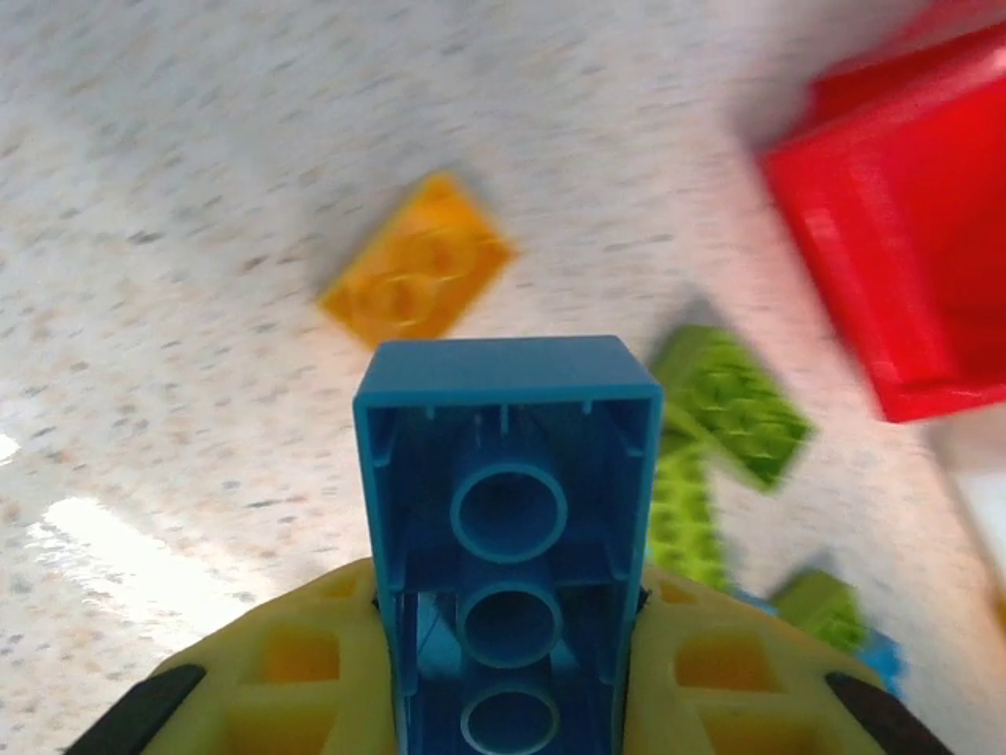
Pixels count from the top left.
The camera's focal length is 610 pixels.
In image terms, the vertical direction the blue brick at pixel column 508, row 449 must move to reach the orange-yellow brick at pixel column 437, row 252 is up.
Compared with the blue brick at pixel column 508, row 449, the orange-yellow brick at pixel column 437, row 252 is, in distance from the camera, farther.
